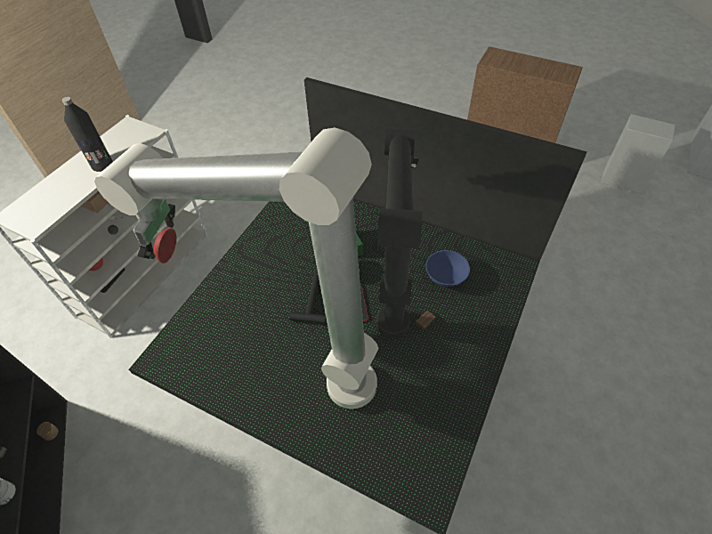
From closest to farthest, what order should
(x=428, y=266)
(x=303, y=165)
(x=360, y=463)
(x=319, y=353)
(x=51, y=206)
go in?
1. (x=303, y=165)
2. (x=360, y=463)
3. (x=319, y=353)
4. (x=428, y=266)
5. (x=51, y=206)

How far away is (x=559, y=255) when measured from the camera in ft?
8.62

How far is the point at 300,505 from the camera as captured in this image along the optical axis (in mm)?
1910

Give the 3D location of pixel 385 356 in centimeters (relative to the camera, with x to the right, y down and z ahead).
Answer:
(8.6, 25.8, 144.1)

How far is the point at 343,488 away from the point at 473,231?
1124 mm

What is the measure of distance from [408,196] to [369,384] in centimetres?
55.1

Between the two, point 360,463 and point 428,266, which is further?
point 428,266

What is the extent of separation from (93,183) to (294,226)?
35.33 inches

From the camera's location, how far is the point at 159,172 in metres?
0.96

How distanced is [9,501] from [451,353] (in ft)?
5.10

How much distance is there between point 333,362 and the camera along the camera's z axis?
120.4cm

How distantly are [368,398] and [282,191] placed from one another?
2.425 ft

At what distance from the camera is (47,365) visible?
230.1cm

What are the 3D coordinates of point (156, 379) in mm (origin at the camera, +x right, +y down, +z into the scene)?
(-565, 319, 1412)

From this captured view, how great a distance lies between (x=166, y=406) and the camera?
2.17m

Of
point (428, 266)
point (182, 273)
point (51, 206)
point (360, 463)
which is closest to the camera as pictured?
point (360, 463)

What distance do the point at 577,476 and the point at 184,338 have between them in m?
1.57

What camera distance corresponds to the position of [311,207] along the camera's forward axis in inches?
30.46

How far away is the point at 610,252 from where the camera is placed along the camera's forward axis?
2.63m

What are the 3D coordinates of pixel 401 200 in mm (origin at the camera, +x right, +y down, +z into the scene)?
(96, -139, 1044)

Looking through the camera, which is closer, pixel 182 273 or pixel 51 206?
pixel 51 206

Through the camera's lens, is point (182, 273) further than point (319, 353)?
Yes

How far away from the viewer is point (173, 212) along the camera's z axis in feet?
4.14
